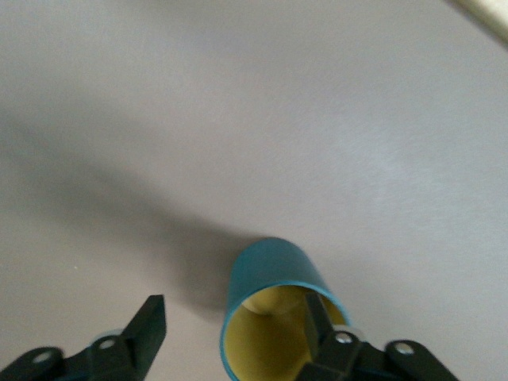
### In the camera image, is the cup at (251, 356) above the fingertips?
no

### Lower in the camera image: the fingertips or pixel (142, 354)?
pixel (142, 354)

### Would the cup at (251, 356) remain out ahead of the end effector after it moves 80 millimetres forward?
no

